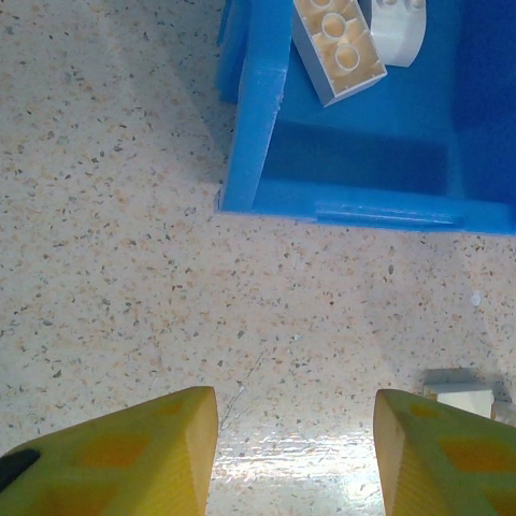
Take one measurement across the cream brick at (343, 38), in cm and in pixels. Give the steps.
True span: about 3.6 cm
Opposite edges: (301, 57), (367, 28)
Span in the image = sqrt((367 - 301)^2 + (57 - 28)^2) = 72 px
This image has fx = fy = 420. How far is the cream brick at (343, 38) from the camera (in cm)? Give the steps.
Depth = focal length * true span / span in the image = 420 * 3.6 / 72 = 21.0 cm
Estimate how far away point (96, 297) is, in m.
0.206
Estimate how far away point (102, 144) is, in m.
0.204
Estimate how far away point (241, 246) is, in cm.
22.4
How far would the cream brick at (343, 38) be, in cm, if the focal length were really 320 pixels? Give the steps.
Depth = focal length * true span / span in the image = 320 * 3.6 / 72 = 16.0 cm
